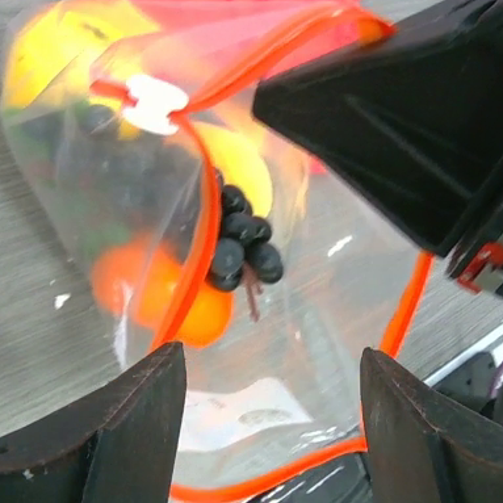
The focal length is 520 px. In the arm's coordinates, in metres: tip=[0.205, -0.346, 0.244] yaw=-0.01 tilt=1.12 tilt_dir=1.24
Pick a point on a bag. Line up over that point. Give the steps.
Bag: pixel (285, 335)
Spot straight below the gripper: (87, 362)
Offset right in the image ~ 0.150 m
Offset up in the image ~ 0.024 m
Image right, in the arm's axes = (cos(yaw), sin(yaw)) = (cos(-0.01), sin(-0.01)) = (1.000, -0.010)
Image up, in the arm's axes = (-sin(yaw), cos(yaw)) = (0.010, 1.000)
Move = offset right * image right + offset up * image up = 0.150 * (1.000, -0.010) + 0.024 * (0.010, 1.000) = (0.150, 0.022) m
New position = tip + move = (0.205, -0.346) + (0.150, 0.022) = (0.355, -0.324) m
Length of the move = sqrt(0.150**2 + 0.022**2) = 0.152 m
Lined up before the move (within 0.02 m)? 0.152 >= 0.02, so no
